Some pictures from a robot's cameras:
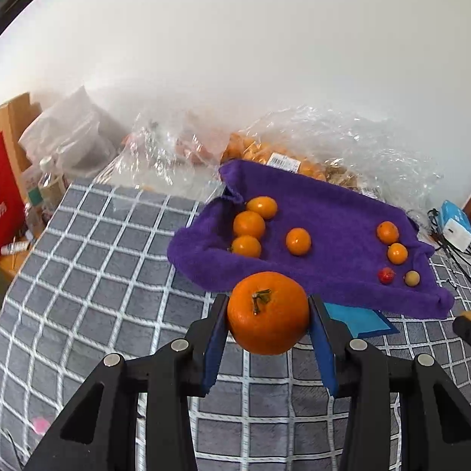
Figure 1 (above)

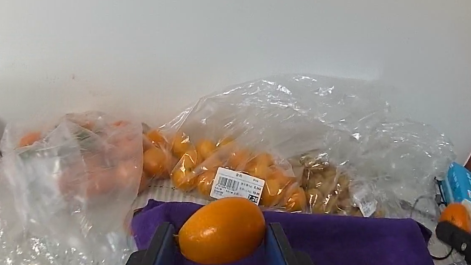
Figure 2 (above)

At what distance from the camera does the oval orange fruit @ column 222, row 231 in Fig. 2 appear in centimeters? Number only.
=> 10.5
